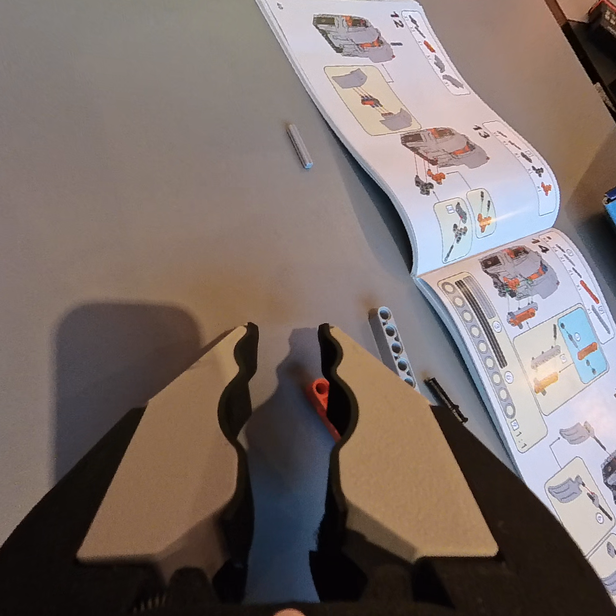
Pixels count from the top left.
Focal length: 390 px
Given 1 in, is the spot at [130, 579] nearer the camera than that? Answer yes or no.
No.
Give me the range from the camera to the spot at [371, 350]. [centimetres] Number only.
17.5
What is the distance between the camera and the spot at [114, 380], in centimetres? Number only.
13.0
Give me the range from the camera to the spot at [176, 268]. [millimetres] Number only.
156
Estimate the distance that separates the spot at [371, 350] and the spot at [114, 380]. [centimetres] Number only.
10.5
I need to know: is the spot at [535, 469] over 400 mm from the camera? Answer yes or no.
No.
